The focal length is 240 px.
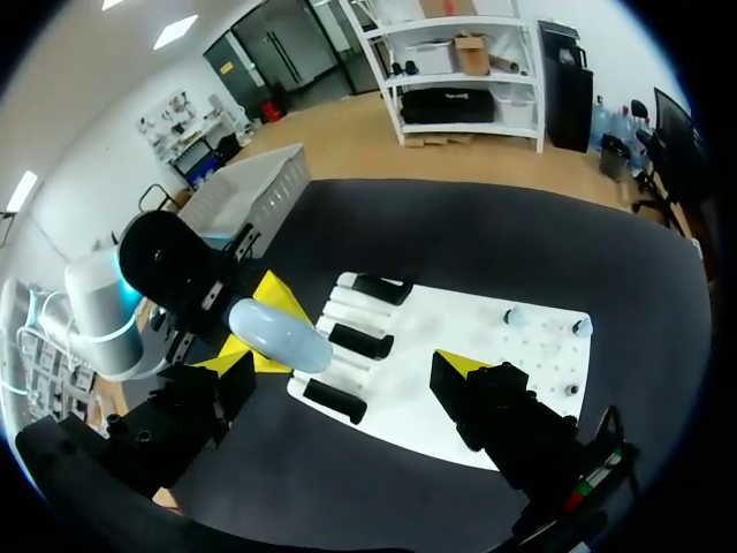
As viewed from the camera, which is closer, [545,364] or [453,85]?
[545,364]

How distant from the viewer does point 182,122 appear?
260.8 cm

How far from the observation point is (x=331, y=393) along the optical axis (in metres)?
0.200

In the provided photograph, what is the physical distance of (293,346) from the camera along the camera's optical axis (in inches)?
4.00

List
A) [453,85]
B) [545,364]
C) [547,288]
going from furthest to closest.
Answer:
[453,85], [547,288], [545,364]

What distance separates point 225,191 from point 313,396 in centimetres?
60.3

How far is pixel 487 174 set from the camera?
4.231 ft

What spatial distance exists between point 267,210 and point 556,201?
0.450 meters

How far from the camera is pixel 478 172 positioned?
1.329 metres

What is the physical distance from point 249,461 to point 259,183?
1.860 ft

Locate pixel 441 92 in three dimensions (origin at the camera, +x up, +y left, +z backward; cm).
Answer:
(139.2, -70.0, -146.0)

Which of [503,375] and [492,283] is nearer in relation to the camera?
[503,375]

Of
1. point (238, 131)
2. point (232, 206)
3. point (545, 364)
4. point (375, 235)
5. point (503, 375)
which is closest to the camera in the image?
point (503, 375)

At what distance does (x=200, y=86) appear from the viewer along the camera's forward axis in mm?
2648

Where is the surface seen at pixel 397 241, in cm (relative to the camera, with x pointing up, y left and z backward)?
(3.5, -5.7, -30.6)

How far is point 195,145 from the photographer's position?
9.386ft

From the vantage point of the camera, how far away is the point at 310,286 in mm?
317

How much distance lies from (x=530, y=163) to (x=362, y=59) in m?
2.744

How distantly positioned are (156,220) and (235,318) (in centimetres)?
10.6

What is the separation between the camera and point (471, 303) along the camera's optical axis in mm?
220

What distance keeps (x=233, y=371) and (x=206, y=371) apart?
0.012 m

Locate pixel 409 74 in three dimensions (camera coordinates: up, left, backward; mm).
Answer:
(1366, -396, -1272)

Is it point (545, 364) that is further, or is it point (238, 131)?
point (238, 131)
